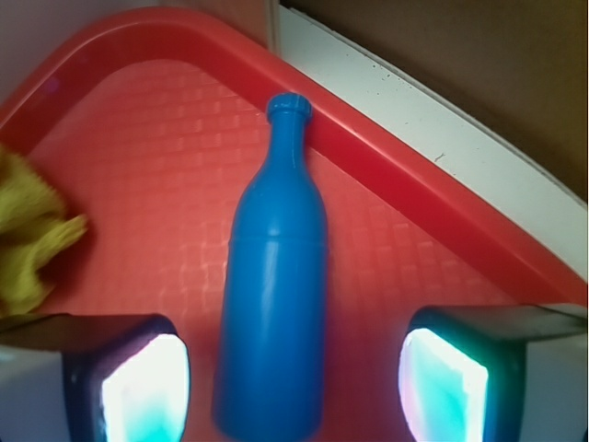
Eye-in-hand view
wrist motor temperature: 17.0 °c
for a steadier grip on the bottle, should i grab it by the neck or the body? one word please body
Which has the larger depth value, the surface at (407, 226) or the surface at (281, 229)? surface at (407, 226)
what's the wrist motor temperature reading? the wrist motor is at 17.0 °c.
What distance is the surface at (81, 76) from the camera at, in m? 0.136
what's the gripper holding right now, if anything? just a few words nothing, it looks empty
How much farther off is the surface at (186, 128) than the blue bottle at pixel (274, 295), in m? 0.047
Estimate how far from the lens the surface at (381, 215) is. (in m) 0.124
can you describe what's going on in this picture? a blue plastic-looking bottle is lying in a red tray with a textured bottom, and two glowing gripper fingers are open on either side of it. there's something yellow and crumpled at the left edge, and a white edge with a brown surface behind the tray at the top right.
